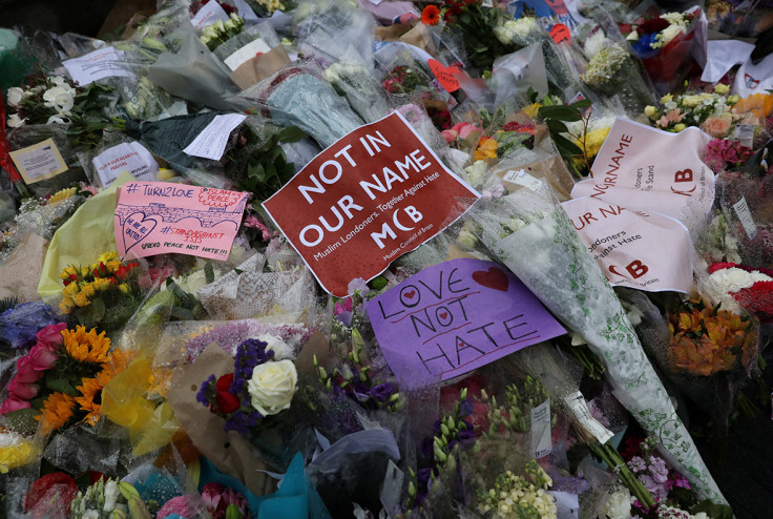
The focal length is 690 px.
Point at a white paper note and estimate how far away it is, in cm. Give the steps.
Position in the image: (97, 66)
Opposite edges: (67, 70), (124, 62)
Apparent size = √((124 - 67)² + (70 - 62)²) = 58 px
Actual size ≈ 14.6 cm
Distance = focal length × actual size / apparent size = 690 × 14.6 / 58 = 173.7 cm
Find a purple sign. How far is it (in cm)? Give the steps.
Position in the image: (456, 320)
Opposite edges: (376, 333), (542, 306)
Apparent size = √((542 - 376)² + (333 - 306)²) = 168 px
Actual size ≈ 26.4 cm
Distance = focal length × actual size / apparent size = 690 × 26.4 / 168 = 108.4 cm
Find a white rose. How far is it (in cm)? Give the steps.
Position in the image: (272, 387)
Opposite edges: (259, 412), (287, 360)
Apparent size = √((287 - 259)² + (412 - 360)²) = 59 px
Actual size ≈ 7.5 cm
Distance = focal length × actual size / apparent size = 690 × 7.5 / 59 = 87.7 cm
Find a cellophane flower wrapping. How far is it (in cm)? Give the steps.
Position in the image: (587, 314)
Opposite edges: (505, 196), (722, 499)
Apparent size = √((722 - 505)² + (499 - 196)²) = 373 px
Actual size ≈ 57.4 cm
Distance = focal length × actual size / apparent size = 690 × 57.4 / 373 = 106.2 cm
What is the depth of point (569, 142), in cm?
148.6
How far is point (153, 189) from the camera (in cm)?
140.1
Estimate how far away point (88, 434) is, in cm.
103.1
